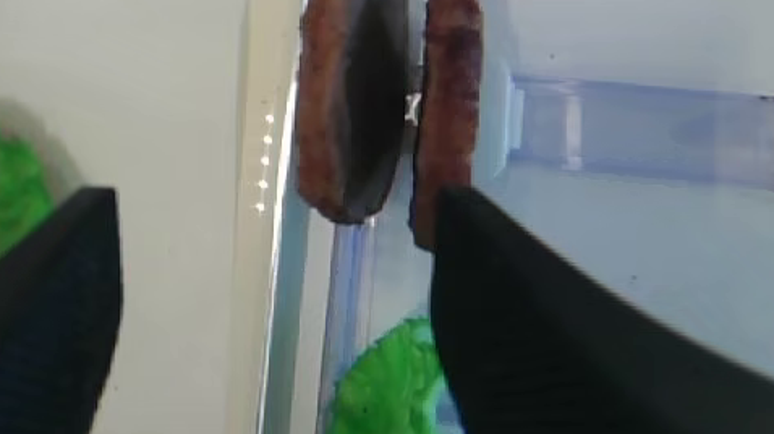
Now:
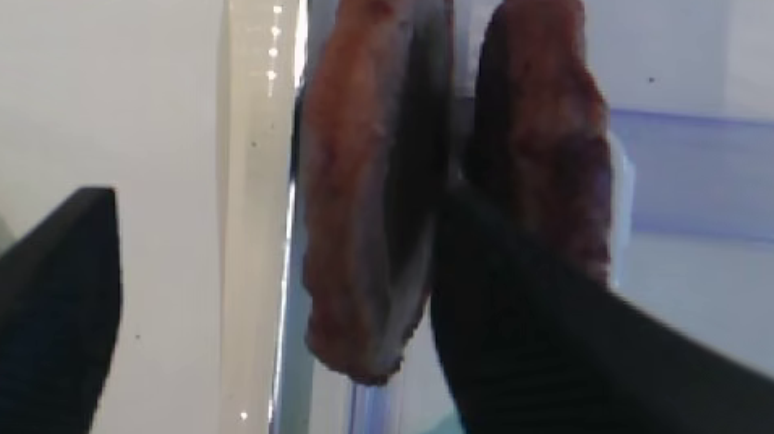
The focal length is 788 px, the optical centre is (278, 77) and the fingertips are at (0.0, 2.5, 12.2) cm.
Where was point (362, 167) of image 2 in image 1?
[333, 51]
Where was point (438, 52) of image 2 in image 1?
[393, 16]
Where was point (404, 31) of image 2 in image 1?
out of view
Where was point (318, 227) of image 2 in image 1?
[304, 95]
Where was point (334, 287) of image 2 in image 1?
[314, 136]
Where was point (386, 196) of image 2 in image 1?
[348, 77]
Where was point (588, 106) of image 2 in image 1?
[471, 14]
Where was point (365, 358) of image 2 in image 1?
[333, 189]
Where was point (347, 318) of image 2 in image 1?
[321, 157]
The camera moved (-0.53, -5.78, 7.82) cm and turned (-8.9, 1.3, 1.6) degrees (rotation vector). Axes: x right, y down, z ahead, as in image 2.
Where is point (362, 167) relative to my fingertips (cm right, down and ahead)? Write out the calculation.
In image 1: (333, 51)
Lens distortion: small
Corrected for the turn = (333, 51) rotated by (8.9, -1.3, -1.6) degrees = (313, -74)
Shift in y = -74 - 167 = -241 px
Pixels from centre = -74 - 77 = -151 px
Depth = (focal length * move down - pixels from centre * move ahead) / shift = (788 * (-5.78) - (-151) * 7.82) / (-241) = (-4554.64 - (-1180.82)) / (-241) = -3373.82 / (-241) = 14.0 cm
Right of the camera = (x - centre x) * depth / focal length = (362 - 278) * 14.0 / 788 = 1.5 cm
Down from the camera = (y - centre y) * depth / focal length = (167 - 77) * 14.0 / 788 = 1.6 cm
Offset = (right, down, depth) - fingertips = (1.5, 1.6, 14.0) - (0.0, 2.5, 12.2) = (1.5, -0.9, 1.8) cm
Between the fingers? no
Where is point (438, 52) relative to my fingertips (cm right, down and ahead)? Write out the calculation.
In image 1: (393, 16)
Lens distortion: small
Corrected for the turn = (393, 16) rotated by (8.9, -1.3, -1.6) degrees = (374, -112)
Shift in y = -112 - 52 = -164 px
Pixels from centre = -112 - 77 = -189 px
Depth = (focal length * move down - pixels from centre * move ahead) / shift = (788 * (-5.78) - (-189) * 7.82) / (-164) = (-4554.64 - (-1477.98)) / (-164) = -3076.66 / (-164) = 18.8 cm
Right of the camera = (x - centre x) * depth / focal length = (438 - 278) * 18.8 / 788 = 3.8 cm
Down from the camera = (y - centre y) * depth / focal length = (52 - 77) * 18.8 / 788 = -0.6 cm
Offset = (right, down, depth) - fingertips = (3.8, -0.6, 18.8) - (0.0, 2.5, 12.2) = (3.8, -3.1, 6.6) cm
Between the fingers? no
